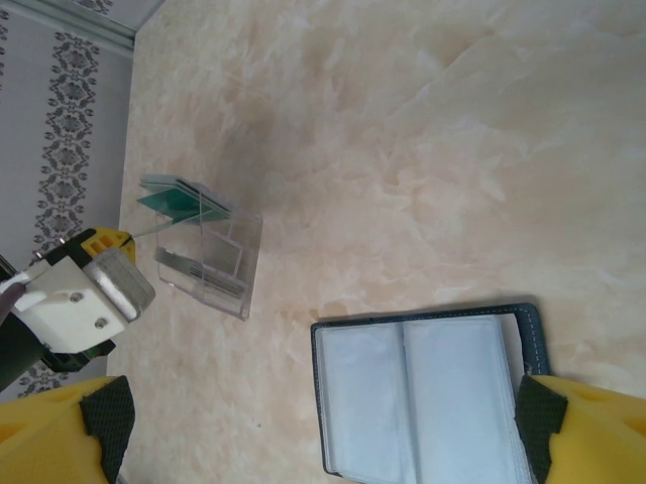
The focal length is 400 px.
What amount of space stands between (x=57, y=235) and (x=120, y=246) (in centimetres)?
48.1

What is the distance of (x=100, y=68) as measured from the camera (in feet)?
2.407

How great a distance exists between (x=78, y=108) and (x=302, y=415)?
0.700 meters

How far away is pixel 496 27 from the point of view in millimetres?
216

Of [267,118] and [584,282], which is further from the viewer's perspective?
[267,118]

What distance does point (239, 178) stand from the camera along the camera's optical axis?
0.397 metres

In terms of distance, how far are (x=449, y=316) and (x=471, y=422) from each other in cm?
5.4

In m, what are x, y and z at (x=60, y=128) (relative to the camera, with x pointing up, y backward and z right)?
(0.207, -0.690, -0.462)

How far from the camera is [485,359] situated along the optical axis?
19.3 cm

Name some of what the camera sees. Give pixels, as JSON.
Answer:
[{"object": "box", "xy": [207, 262]}]

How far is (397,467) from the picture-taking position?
0.229 meters

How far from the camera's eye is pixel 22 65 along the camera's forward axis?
2.150ft

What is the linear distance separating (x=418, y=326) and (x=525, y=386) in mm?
137

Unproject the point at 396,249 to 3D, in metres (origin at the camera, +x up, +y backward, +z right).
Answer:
(-0.002, -0.253, 0.046)

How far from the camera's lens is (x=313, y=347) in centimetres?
28.9

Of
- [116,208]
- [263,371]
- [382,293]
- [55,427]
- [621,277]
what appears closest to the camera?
[55,427]

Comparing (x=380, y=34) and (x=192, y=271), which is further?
(x=192, y=271)

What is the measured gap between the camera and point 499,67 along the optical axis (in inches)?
8.40
